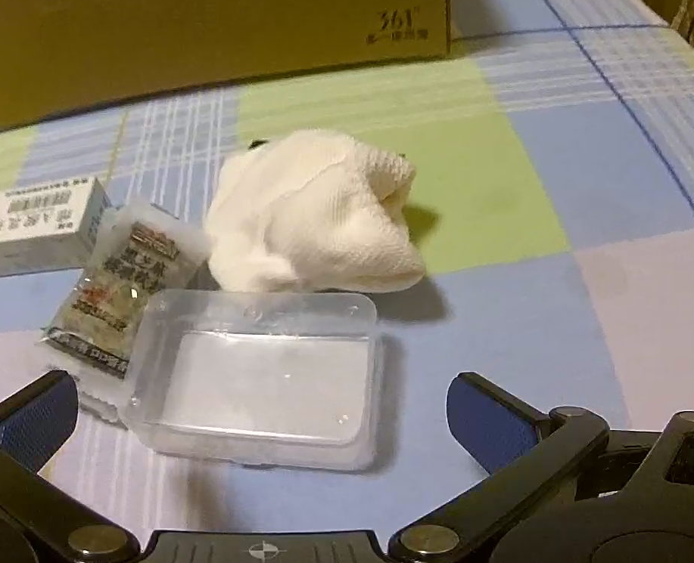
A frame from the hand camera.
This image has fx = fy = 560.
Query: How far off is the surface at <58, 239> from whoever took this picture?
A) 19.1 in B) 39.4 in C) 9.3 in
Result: C
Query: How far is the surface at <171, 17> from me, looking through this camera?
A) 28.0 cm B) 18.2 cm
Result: A
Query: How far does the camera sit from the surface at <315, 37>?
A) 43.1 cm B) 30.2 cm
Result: B
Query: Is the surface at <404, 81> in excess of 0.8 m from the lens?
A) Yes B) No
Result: B
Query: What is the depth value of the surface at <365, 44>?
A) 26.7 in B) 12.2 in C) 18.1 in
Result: B
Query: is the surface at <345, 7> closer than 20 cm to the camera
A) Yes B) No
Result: B
